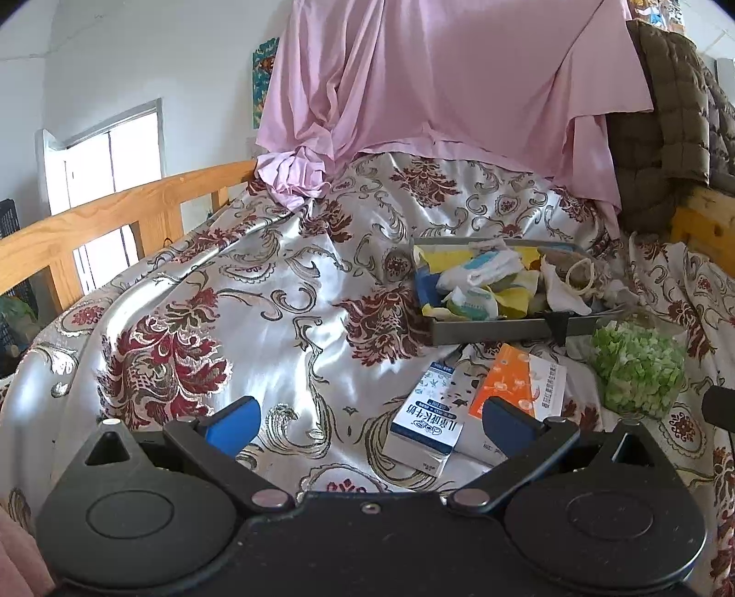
**Question:** From where this photo was taken, how far away is the spot at pixel (x=560, y=370)?
**Answer:** 312 millimeters.

**Question:** does the spot at pixel (x=183, y=154) sit further than 500 millimeters away from the lens
True or false?
**Answer:** True.

**Question:** Give the pixel coordinates of a pink sheet.
**Answer:** (x=441, y=78)

**Question:** Check whether the camera can see a blue-and-white milk carton. True or false?
**Answer:** True.

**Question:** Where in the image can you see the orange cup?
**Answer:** I'd need a view that shows the orange cup, and this one doesn't.

